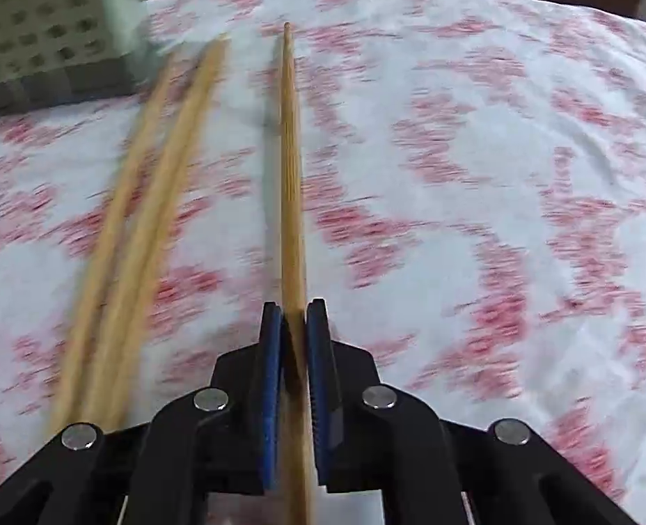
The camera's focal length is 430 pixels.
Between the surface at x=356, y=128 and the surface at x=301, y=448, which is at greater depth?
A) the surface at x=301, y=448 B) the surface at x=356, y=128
B
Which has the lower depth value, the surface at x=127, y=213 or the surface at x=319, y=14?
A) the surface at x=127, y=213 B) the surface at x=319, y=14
A
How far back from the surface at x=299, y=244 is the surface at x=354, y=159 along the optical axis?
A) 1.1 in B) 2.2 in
A
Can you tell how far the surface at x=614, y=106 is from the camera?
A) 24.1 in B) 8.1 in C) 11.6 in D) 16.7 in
B
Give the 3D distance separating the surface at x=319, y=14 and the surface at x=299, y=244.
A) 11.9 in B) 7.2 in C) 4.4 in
B
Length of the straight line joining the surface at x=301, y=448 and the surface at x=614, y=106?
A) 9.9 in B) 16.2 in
A
